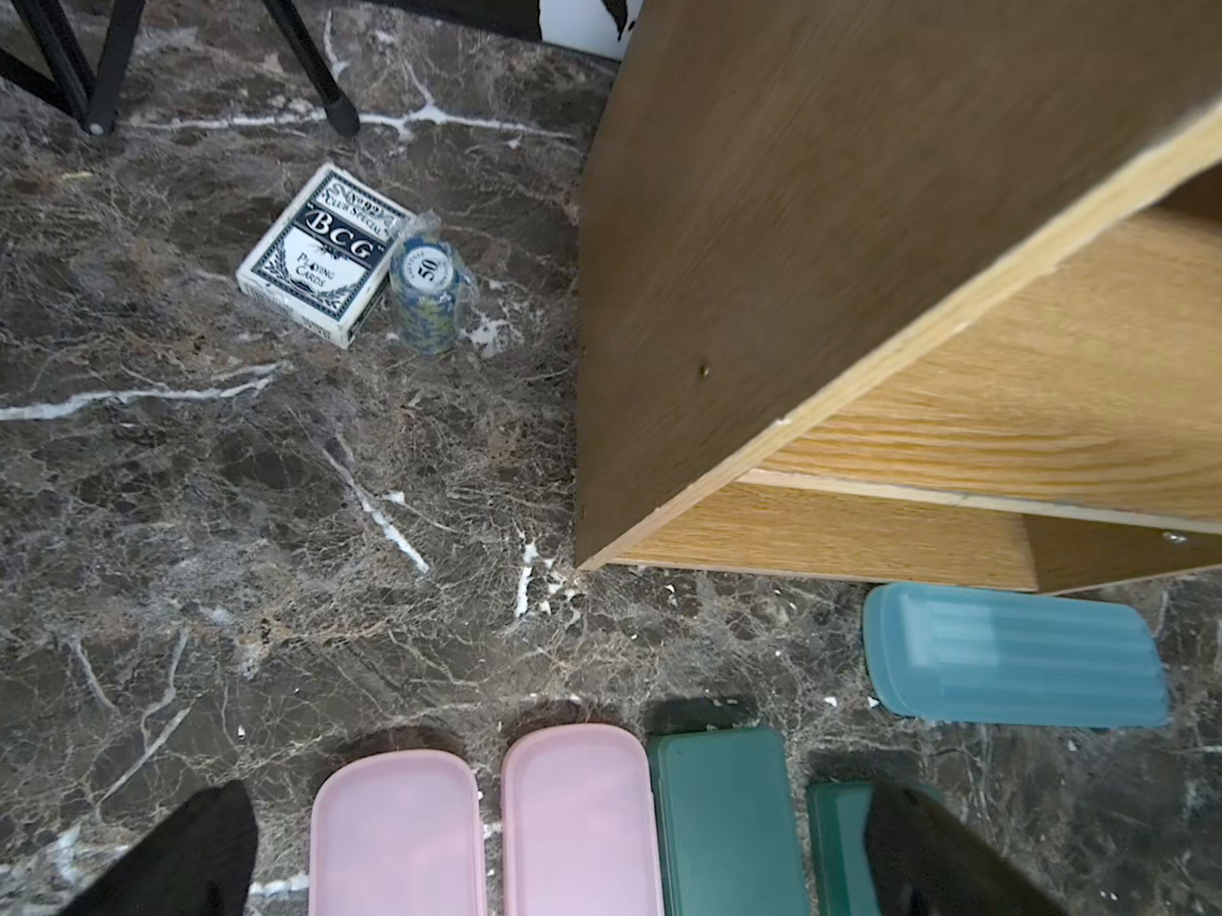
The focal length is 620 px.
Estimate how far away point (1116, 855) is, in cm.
38.4
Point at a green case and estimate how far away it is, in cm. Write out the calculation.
Position in the image: (724, 798)
Endpoints: (663, 893), (804, 878)
Size in pixels = sqrt((804 - 663)**2 + (893 - 878)**2) = 142 px
Real size ~ 7.2 cm
Distance = focal length * real size / size in pixels = 620 * 7.2 / 142 = 31.4 cm
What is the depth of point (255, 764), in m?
0.29
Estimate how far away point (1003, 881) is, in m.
0.07
